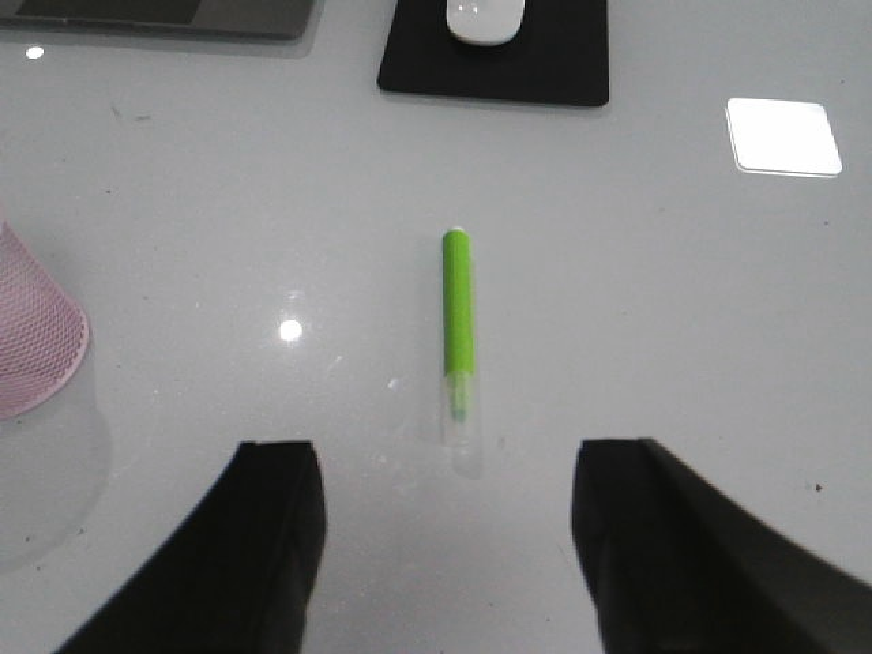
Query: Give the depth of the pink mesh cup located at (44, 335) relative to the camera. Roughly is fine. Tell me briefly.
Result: 336 mm from the camera.
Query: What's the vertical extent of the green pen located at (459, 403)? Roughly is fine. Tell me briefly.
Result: I'd say 15 mm.
